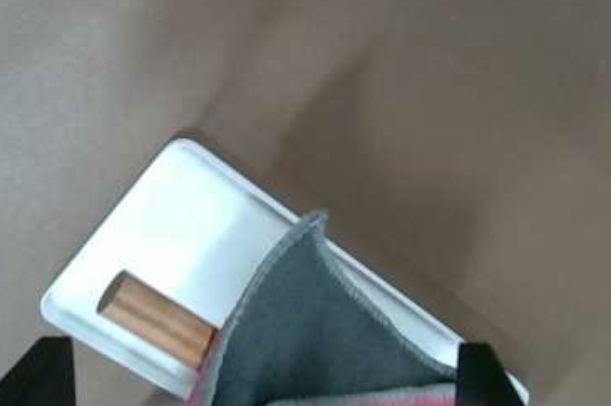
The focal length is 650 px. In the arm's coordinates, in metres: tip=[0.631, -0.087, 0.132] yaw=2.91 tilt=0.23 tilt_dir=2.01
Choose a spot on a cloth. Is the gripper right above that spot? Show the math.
Cloth: pixel (303, 396)
Where the gripper would land: (258, 311)
Gap right in the picture ≈ 0.013 m
Gap up in the picture ≈ -0.031 m
Picture right, in the arm's axes = (cos(yaw), sin(yaw)) = (cos(2.91), sin(2.91)) = (-0.973, 0.230)
Picture up, in the arm's axes = (-sin(yaw), cos(yaw)) = (-0.230, -0.973)
Move = gap right × picture right + gap up × picture up = 0.013 × (-0.973, 0.230) + (-0.031) × (-0.230, -0.973) = (-0.006, 0.033) m
New position = tip + move = (0.631, -0.087) + (-0.006, 0.033) = (0.625, -0.054) m
Distance to move = √((-0.006)² + 0.033²) = 0.034 m
Lined up (within 0.02 m)? 0.034 ≥ 0.02, so no
